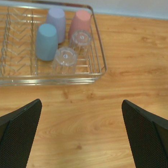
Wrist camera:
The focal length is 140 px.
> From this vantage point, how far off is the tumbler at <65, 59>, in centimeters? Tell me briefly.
Relative to the camera, the tumbler at <65, 59> sits at a depth of 40.2 cm.
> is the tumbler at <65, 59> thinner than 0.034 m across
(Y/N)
N.
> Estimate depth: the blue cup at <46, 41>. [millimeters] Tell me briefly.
Relative to the camera, the blue cup at <46, 41> sits at a depth of 416 mm.
